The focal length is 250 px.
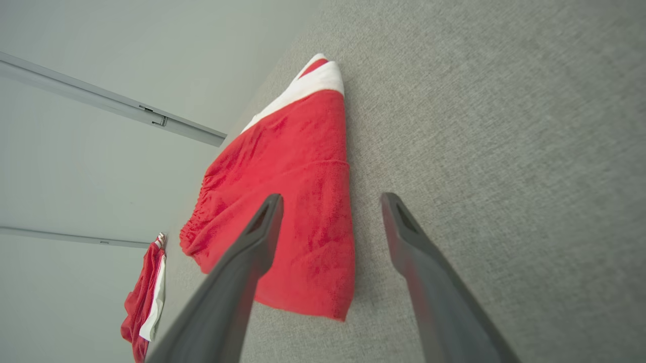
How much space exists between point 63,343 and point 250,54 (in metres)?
1.362

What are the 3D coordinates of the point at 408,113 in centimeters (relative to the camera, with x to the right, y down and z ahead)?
(4.3, -3.4, 12.7)

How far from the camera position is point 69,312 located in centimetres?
101.1

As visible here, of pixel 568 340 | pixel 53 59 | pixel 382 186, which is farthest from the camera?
pixel 53 59

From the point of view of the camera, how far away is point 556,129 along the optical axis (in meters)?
0.083

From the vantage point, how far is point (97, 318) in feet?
3.489

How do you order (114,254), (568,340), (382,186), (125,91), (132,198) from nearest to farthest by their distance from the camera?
(568,340), (382,186), (125,91), (132,198), (114,254)

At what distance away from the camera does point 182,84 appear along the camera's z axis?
0.654 meters

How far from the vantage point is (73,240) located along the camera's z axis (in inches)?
44.57

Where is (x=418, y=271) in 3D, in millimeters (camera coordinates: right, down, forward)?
(27, 26, 71)

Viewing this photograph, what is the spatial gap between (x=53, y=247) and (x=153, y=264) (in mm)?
1040

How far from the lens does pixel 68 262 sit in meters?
1.076

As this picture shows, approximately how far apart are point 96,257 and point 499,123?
161.2 centimetres

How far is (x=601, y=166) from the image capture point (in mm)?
74

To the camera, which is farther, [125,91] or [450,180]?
[125,91]

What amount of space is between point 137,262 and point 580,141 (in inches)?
64.08

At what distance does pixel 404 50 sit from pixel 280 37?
55.1 cm

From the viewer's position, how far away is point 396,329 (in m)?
0.113

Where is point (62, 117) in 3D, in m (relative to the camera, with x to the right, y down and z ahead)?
(-0.707, -0.170, 0.649)

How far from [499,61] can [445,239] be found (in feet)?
0.251

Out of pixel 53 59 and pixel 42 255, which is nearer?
pixel 53 59

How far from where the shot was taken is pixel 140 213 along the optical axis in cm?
112.1

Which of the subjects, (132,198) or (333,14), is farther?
(132,198)
